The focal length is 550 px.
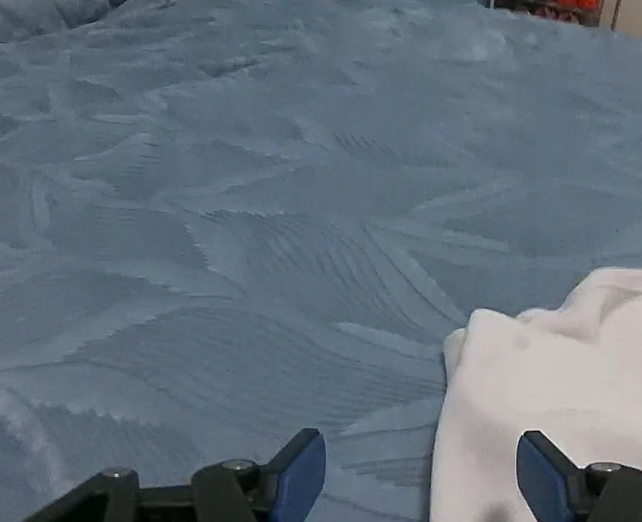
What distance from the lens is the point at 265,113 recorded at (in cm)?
49.5

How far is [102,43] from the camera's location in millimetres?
701

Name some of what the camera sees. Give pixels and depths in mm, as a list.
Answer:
- blue bedspread (233, 178): 398 mm

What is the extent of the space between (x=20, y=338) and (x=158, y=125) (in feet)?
0.874

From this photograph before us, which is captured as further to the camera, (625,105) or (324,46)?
(324,46)

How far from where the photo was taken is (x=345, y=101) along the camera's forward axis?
1.708 feet

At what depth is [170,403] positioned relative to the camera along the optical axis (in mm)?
234

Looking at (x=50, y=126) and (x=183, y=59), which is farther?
(x=183, y=59)

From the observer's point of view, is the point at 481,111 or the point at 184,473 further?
the point at 481,111

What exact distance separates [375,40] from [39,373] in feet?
1.999

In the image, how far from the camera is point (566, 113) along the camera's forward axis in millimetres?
511

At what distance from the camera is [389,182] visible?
392mm

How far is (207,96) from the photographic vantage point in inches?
20.94

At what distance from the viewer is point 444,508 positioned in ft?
0.562

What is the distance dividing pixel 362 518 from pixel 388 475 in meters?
0.022

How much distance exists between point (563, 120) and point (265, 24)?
467mm

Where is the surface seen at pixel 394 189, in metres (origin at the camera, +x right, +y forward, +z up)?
(0.051, 0.382, 0.050)

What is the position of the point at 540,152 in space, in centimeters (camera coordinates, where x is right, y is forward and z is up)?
(18.1, 43.3, 9.4)
